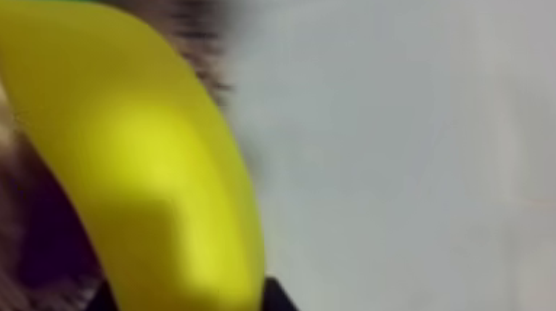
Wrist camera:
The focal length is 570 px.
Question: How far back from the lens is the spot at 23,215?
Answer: Close to 11.5 in.

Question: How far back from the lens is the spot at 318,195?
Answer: Close to 14.7 in.

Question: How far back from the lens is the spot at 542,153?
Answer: Close to 16.3 in.

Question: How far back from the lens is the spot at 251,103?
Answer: Close to 13.7 in.

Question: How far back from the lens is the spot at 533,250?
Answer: Close to 17.5 in.

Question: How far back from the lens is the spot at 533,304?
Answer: Close to 18.1 in.

